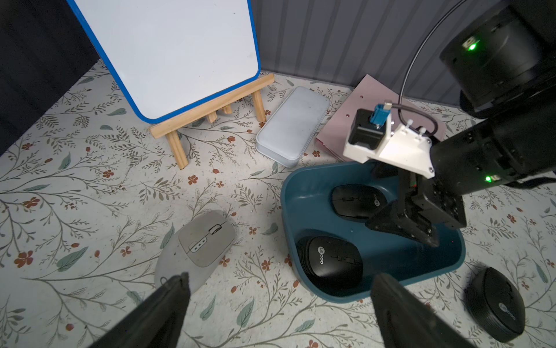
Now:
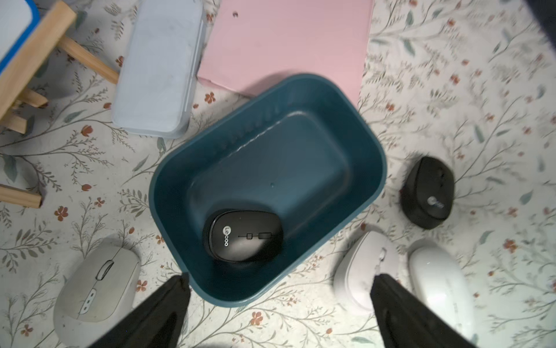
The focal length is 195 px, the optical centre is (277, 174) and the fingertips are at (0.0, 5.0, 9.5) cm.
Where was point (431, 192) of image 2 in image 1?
[501, 299]
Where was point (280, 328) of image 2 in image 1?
out of view
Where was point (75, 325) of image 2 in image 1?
[182, 258]
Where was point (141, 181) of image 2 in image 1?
[253, 184]
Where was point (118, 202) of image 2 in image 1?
[232, 190]
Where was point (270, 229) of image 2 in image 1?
[355, 258]
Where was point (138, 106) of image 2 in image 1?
[276, 137]
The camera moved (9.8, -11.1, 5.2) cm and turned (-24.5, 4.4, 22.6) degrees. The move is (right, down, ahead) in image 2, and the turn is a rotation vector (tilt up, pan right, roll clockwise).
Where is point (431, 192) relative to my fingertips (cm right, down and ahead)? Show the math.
In image 1: (501, 299)
Lens distortion: small, but non-square pixels can throw off triangulation
Estimated depth ~ 25.1 cm
Right of the camera = (x - centre x) * depth / focal length = (431 - 277) * 25.1 / 195 = 19.8 cm
Down from the camera = (y - centre y) * depth / focal length = (192 - 174) * 25.1 / 195 = 2.3 cm
From the fingertips = (right, down, depth) - fingertips = (19.8, 2.3, 25.1) - (0.0, 5.0, 9.5) = (19.8, -2.7, 15.6) cm
If I closed now, would that point be between the fingertips? no
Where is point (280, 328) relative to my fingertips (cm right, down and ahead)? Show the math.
In image 1: out of view, so can't triangulate
Estimated depth ~ 23.9 cm
Right of the camera ~ 0.4 cm
Down from the camera ~ 17.8 cm
From the fingertips = (right, down, depth) - fingertips = (0.4, 17.8, 23.9) - (0.0, 5.0, 9.5) = (0.4, 12.8, 14.4) cm
If I closed now, would that point be between the fingertips? no
